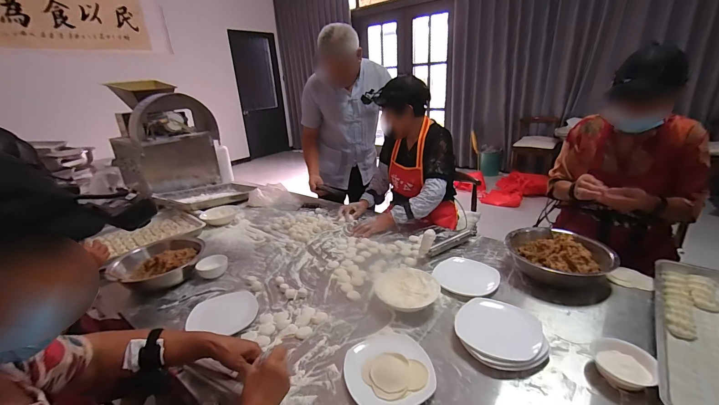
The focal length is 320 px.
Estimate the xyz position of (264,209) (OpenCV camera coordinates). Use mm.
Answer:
(-471, 33, 1570)

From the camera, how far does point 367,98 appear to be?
1310 millimetres

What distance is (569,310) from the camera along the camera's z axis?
31.67 inches

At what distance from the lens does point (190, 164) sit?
5.748 ft

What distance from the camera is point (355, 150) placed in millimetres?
1621

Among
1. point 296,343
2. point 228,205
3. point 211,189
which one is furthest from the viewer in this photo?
point 211,189

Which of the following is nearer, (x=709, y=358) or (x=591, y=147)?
(x=709, y=358)

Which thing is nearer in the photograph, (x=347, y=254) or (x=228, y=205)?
(x=347, y=254)

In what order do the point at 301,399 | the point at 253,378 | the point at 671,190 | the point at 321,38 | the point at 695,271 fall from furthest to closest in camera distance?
the point at 321,38, the point at 671,190, the point at 695,271, the point at 301,399, the point at 253,378

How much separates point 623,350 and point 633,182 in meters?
0.602

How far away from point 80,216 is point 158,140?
4.868ft

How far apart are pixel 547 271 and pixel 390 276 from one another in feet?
1.454

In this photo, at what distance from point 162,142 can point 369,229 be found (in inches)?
47.48

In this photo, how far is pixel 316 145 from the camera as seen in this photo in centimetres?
164.3

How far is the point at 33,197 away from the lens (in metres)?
0.323

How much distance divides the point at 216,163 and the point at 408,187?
3.769ft

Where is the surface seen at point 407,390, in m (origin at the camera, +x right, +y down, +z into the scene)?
(0.093, 0.365, 0.618)

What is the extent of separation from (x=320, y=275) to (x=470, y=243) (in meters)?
0.538

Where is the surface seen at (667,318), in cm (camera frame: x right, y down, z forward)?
(69.3, 26.0, 71.7)

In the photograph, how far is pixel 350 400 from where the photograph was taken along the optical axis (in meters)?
0.621

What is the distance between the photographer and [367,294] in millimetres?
908

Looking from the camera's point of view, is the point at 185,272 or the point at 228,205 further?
the point at 228,205

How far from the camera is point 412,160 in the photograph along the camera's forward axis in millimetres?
1374
